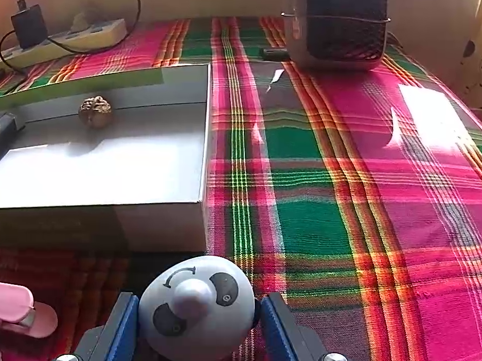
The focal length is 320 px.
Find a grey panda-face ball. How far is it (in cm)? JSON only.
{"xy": [197, 309], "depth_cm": 10.8}
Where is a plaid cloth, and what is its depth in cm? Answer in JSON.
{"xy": [363, 198], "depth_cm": 17.1}
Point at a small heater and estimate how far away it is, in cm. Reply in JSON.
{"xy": [337, 19], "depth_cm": 23.7}
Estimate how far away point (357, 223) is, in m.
0.16
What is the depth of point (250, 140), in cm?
21.5
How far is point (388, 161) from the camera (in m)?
0.19
